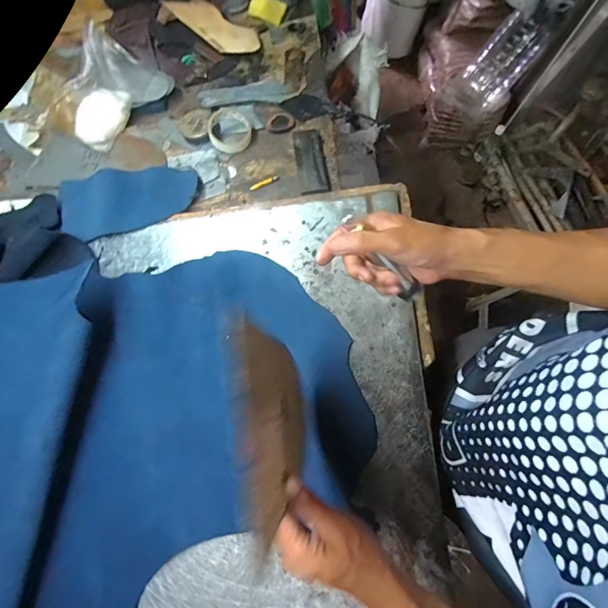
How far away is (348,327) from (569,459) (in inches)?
13.12

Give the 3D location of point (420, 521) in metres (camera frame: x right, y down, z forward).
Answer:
(0.150, 0.282, 0.461)

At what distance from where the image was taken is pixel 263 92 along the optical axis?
2.654 feet

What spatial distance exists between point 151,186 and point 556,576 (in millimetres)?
803

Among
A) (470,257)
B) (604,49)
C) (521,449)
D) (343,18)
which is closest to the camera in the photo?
(521,449)

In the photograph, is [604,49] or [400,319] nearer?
[400,319]

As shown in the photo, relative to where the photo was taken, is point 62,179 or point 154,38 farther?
point 154,38

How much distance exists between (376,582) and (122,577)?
1.226 feet

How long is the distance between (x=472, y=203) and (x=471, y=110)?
1.268 ft

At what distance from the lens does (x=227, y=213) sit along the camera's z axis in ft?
2.11

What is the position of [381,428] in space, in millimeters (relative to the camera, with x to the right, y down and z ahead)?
(110, 177, 506)

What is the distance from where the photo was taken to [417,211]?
1.68 meters

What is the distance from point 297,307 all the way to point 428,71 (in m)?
1.78

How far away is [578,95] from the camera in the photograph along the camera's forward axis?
140.6 centimetres

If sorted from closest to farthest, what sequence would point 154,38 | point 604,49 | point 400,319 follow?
point 400,319, point 154,38, point 604,49

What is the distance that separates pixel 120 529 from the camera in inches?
19.05

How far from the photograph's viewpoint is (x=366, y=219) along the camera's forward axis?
38.3cm

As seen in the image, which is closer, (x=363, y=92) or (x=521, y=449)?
(x=521, y=449)

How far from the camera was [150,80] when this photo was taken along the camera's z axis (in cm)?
79.5

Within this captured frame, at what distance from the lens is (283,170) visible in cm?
70.3

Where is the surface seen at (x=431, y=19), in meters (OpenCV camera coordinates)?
(0.648, -1.445, 1.809)

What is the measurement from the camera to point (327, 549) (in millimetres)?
293

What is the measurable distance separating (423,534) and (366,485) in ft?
0.28
